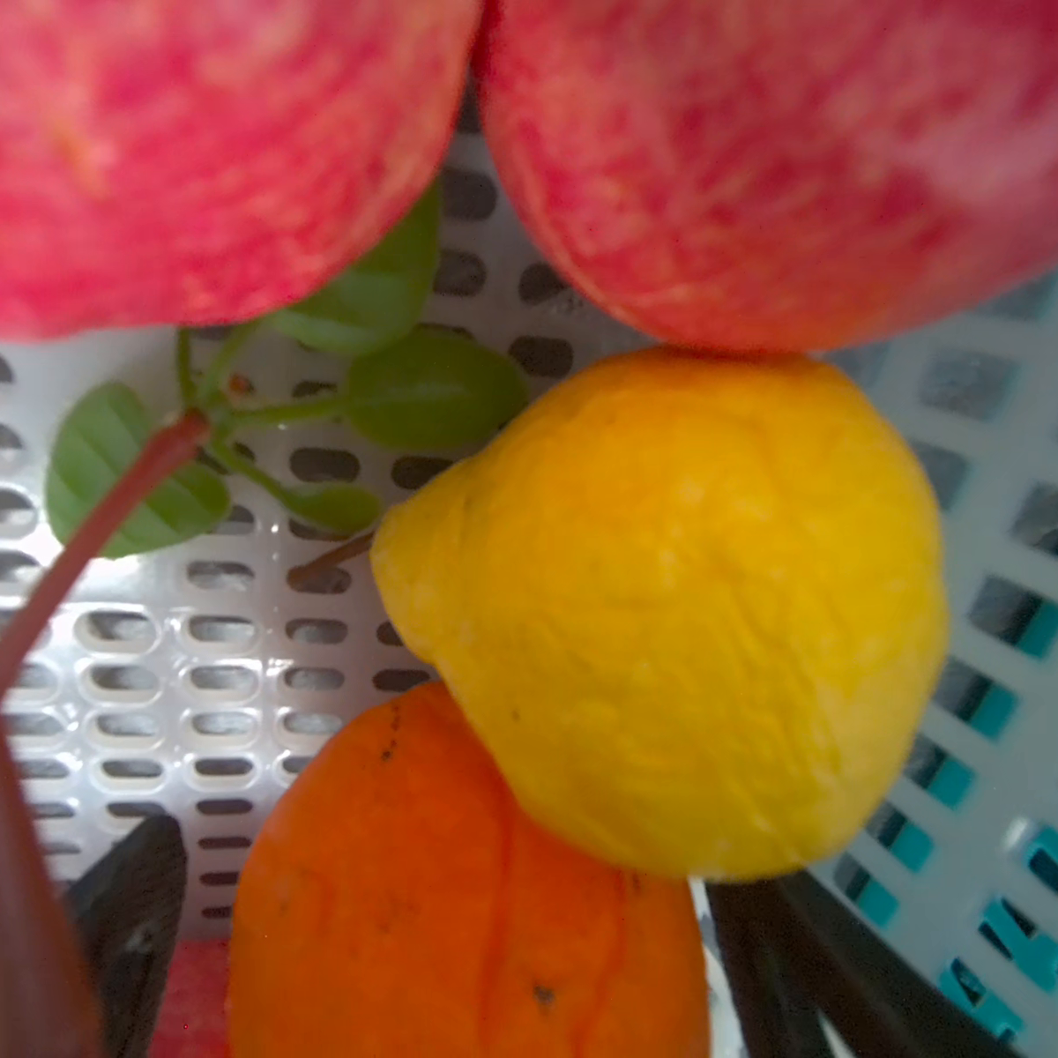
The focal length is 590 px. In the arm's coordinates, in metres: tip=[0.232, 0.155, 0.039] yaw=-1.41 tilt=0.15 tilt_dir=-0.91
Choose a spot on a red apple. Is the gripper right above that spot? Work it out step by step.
Red apple: at (785, 174)
Where the gripper would land: (421, 737)
Offset right in the image ≈ 0.018 m
Offset up in the image ≈ 0.087 m
Image right, in the arm's axes = (cos(yaw), sin(yaw)) = (cos(-1.41), sin(-1.41)) = (0.160, -0.987)
Image up, in the arm's axes = (-sin(yaw), cos(yaw)) = (0.987, 0.160)
Move = offset right · image right + offset up · image up = 0.018 · (0.160, -0.987) + 0.087 · (0.987, 0.160) = (0.089, -0.004) m
Target = tip + move = (0.232, 0.155) + (0.089, -0.004) = (0.321, 0.151) m
Distance to move = √(0.089² + (-0.004)²) = 0.089 m
Lined up (within 0.02 m)? 0.089 ≥ 0.02, so no
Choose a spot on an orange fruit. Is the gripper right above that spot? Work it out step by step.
Orange fruit: at (432, 931)
Where the gripper would land: (421, 737)
Offset right in the image ≈ -0.005 m
Offset up in the image ≈ 0.022 m (measured in the arm's xy plane; from this camera angle, the point appears below the landing spot)
Image right, in the arm's axes = (cos(yaw), sin(yaw)) = (cos(-1.41), sin(-1.41)) = (0.160, -0.987)
Image up, in the arm's axes = (-sin(yaw), cos(yaw)) = (0.987, 0.160)
Move = offset right · image right + offset up · image up = -0.005 · (0.160, -0.987) + 0.022 · (0.987, 0.160) = (0.021, 0.008) m
Target = tip + move = (0.232, 0.155) + (0.021, 0.008) = (0.253, 0.163) m
Distance to move = √(0.021² + 0.008²) = 0.022 m
Lined up (within 0.02 m)? 0.022 ≥ 0.02, so no
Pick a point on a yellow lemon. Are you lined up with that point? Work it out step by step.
Yellow lemon: at (661, 582)
Where the gripper would land: (421, 737)
Offset right in the image ≈ 0.015 m
Offset up in the image ≈ 0.059 m
Image right, in the arm's axes = (cos(yaw), sin(yaw)) = (cos(-1.41), sin(-1.41)) = (0.160, -0.987)
Image up, in the arm's axes = (-sin(yaw), cos(yaw)) = (0.987, 0.160)
Move = offset right · image right + offset up · image up = 0.015 · (0.160, -0.987) + 0.059 · (0.987, 0.160) = (0.061, -0.005) m
Target = tip + move = (0.232, 0.155) + (0.061, -0.005) = (0.293, 0.150) m
Distance to move = √(0.061² + (-0.005)²) = 0.061 m
Lined up (within 0.02 m)? 0.061 ≥ 0.02, so no
